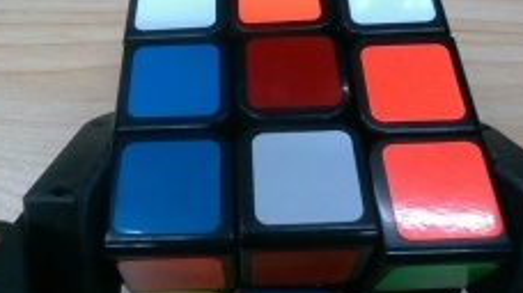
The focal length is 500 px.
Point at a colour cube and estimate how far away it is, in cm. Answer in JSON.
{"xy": [306, 220], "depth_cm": 6.0}
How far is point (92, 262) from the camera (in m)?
0.068
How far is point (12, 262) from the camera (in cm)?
6.0
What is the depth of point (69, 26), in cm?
16.6
